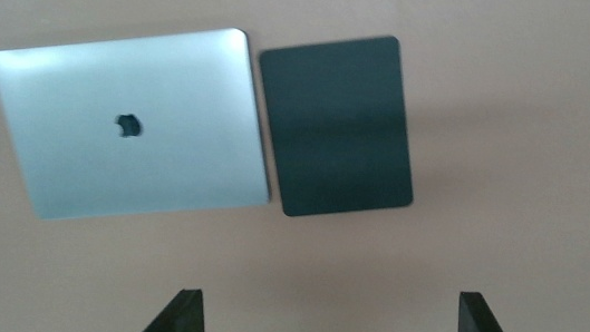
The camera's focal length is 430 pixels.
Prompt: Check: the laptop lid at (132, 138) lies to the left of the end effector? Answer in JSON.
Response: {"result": true}

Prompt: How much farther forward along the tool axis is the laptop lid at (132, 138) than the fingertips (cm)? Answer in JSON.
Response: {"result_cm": 35.3}

